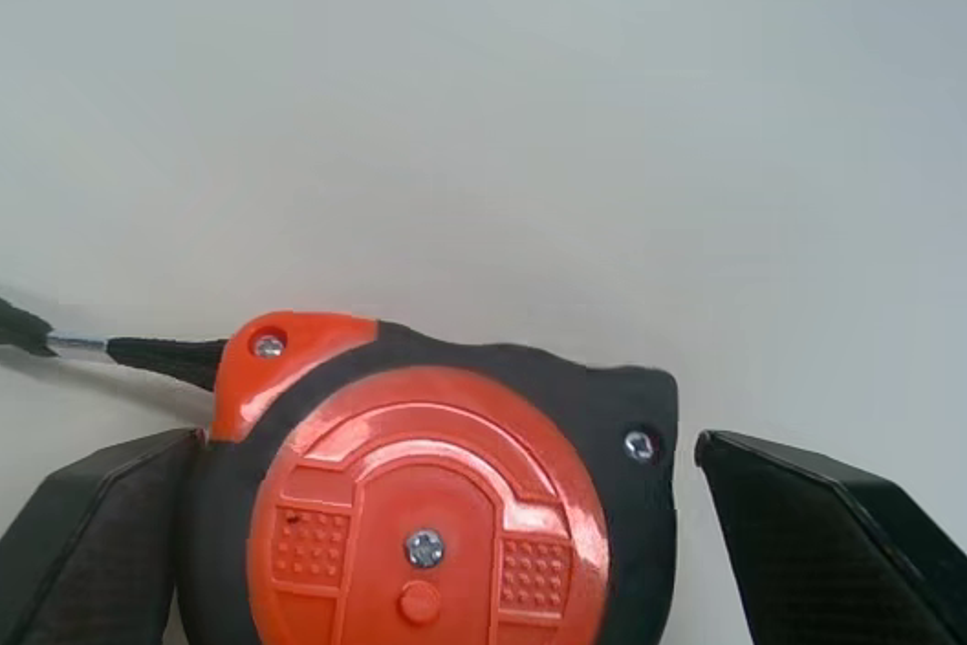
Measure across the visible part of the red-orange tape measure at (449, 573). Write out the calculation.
Real span ~ 5.6 cm
Edge pixels: (188, 528), (666, 612)
Span in the image = sqrt((666 - 188)**2 + (612 - 528)**2) = 485 px
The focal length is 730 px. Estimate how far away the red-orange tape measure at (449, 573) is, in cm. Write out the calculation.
Distance = focal length * real span / span in the image = 730 * 5.6 / 485 = 8.4 cm
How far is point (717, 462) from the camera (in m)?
0.10
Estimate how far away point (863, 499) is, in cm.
6.9
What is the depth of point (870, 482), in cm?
7.2
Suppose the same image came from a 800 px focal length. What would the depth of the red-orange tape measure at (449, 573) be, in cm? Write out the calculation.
Distance = focal length * real span / span in the image = 800 * 5.6 / 485 = 9.2 cm
